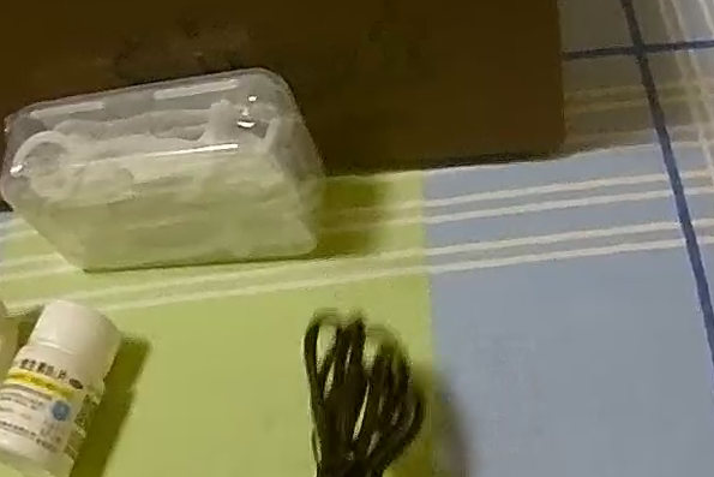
1. When adding a border on one side to centre the floss box at pixel (163, 167), which side is left without a border, left or right?
(A) right
(B) left
A
2. Suppose the image is cut down the middle and the two halves trade places. Would the pill bottle at pixel (49, 392) then sit in the right-hand half?
(A) yes
(B) no
A
3. Bucketing x into two bins where bin 0 is the left half, which does the part of the cardboard box at pixel (121, 18) fall in, column 1 or column 0?
(A) column 1
(B) column 0
B
